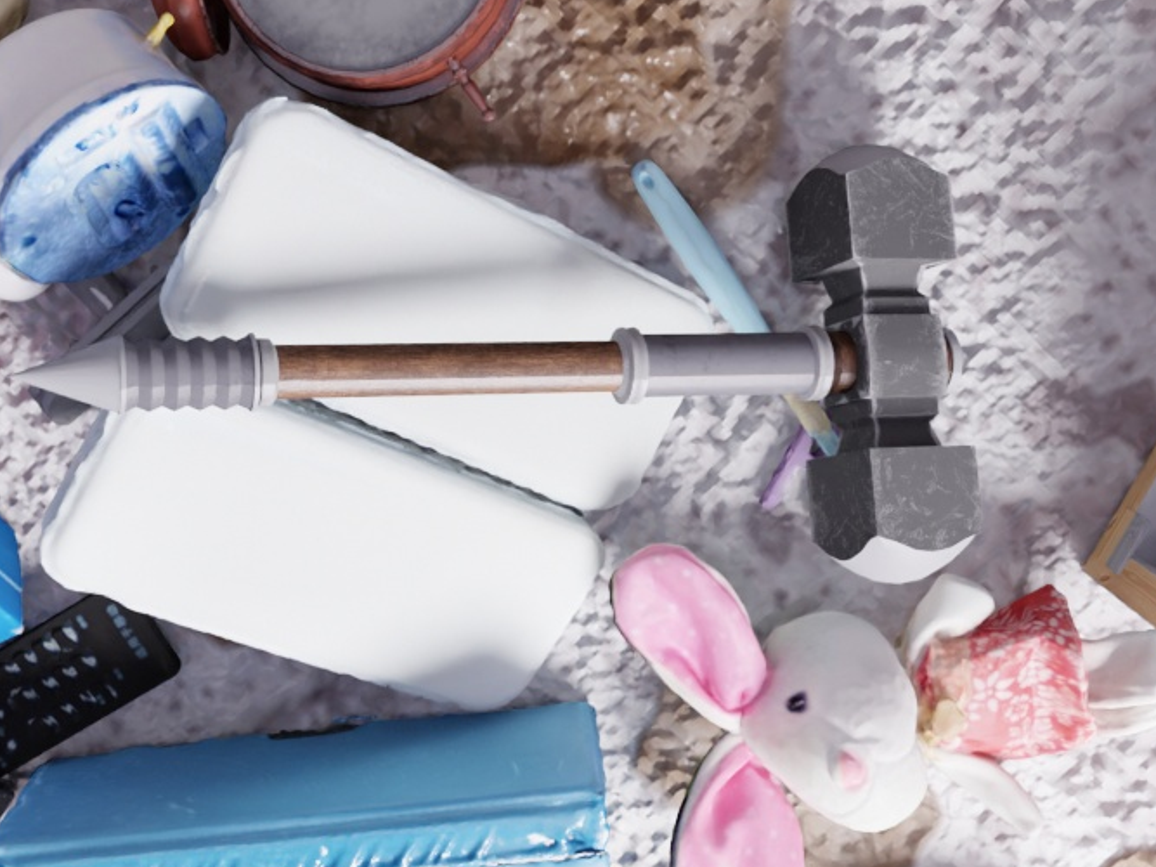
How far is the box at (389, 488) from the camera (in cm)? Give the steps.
Opposite edges: (495, 195), (270, 654)
Physical span ≈ 18.2 cm
Span in the image = √((495 - 270)² + (654 - 195)²) = 511 px
Focal length ≈ 1590 px
Depth = focal length · physical span / span in the image = 1590 · 18.2 / 511 = 56.6 cm
